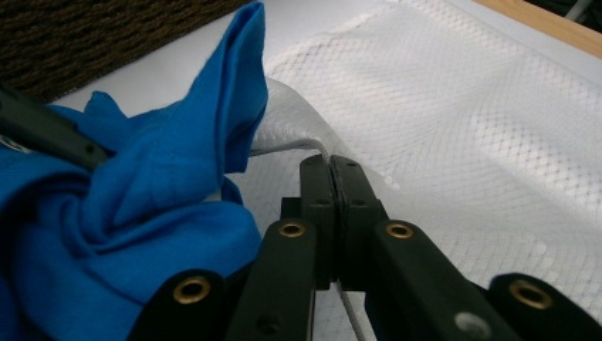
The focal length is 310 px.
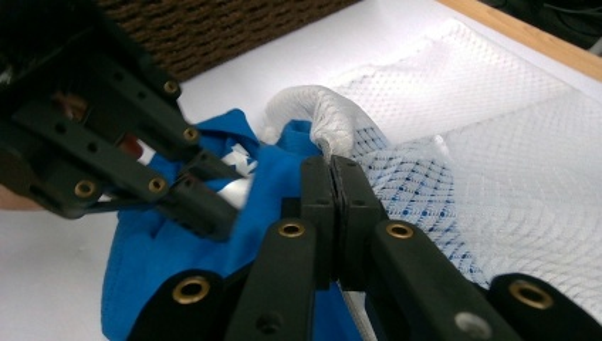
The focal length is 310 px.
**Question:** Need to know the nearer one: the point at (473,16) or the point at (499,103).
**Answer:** The point at (499,103)

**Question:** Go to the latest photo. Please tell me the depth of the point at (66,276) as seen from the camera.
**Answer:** 19.5 centimeters

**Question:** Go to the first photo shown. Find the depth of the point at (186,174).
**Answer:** 8.5 centimeters

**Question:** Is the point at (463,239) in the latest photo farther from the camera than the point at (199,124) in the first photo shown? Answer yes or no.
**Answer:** Yes

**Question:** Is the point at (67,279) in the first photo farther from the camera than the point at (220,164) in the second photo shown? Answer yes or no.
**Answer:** No

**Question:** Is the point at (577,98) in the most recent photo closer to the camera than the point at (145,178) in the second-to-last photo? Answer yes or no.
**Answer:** No

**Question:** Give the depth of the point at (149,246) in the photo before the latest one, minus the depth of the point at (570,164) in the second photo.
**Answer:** -14.3 centimeters

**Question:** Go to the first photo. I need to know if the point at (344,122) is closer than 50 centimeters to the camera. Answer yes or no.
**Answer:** Yes

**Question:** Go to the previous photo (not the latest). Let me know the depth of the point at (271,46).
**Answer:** 27.5 centimeters

